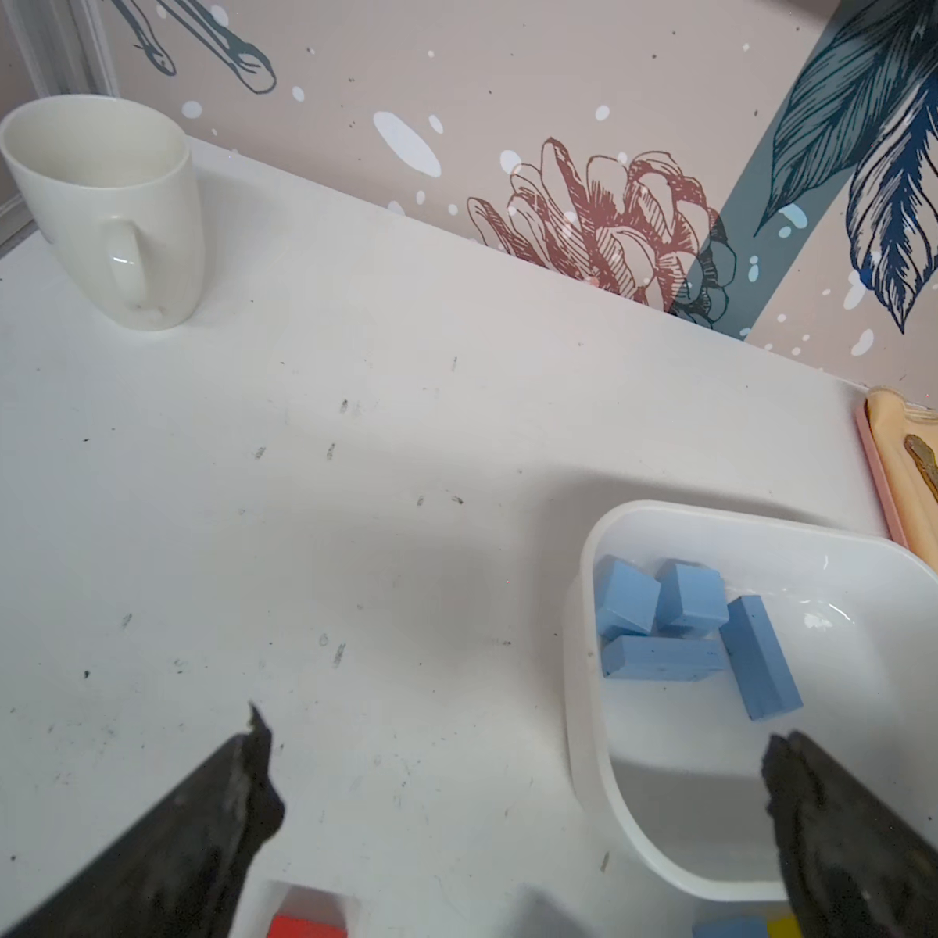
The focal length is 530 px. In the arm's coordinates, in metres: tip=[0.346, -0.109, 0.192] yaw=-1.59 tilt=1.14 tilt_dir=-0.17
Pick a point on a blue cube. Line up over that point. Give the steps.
Blue cube: pixel (623, 588)
Where the gripper would land: (392, 833)
Gap right in the picture: about 0.109 m
Gap up in the picture: about 0.106 m
Picture right, in the arm's axes = (cos(yaw), sin(yaw)) = (cos(-1.59), sin(-1.59)) = (-0.019, -1.000)
Picture up, in the arm's axes = (-sin(yaw), cos(yaw)) = (1.000, -0.019)
Move = gap right * picture right + gap up * picture up = 0.109 * (-0.019, -1.000) + 0.106 * (1.000, -0.019) = (0.104, -0.111) m
Goal = tip + move = (0.346, -0.109) + (0.104, -0.111) = (0.450, -0.220) m
Length of the move = sqrt(0.104^2 + (-0.111)^2) = 0.152 m
Lined up to begin with (within 0.02 m)? 0.152 >= 0.02, so no
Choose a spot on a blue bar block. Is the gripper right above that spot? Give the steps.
Blue bar block: pixel (764, 678)
Where the gripper would land: (392, 833)
Gap right in the picture: about 0.194 m
Gap up in the picture: about 0.068 m
Picture right, in the arm's axes = (cos(yaw), sin(yaw)) = (cos(-1.59), sin(-1.59)) = (-0.019, -1.000)
Picture up, in the arm's axes = (-sin(yaw), cos(yaw)) = (1.000, -0.019)
Move = gap right * picture right + gap up * picture up = 0.194 * (-0.019, -1.000) + 0.068 * (1.000, -0.019) = (0.064, -0.195) m
Goal = tip + move = (0.346, -0.109) + (0.064, -0.195) = (0.410, -0.304) m
Length of the move = sqrt(0.064^2 + (-0.195)^2) = 0.205 m
Lined up (within 0.02 m)? 0.205 >= 0.02, so no
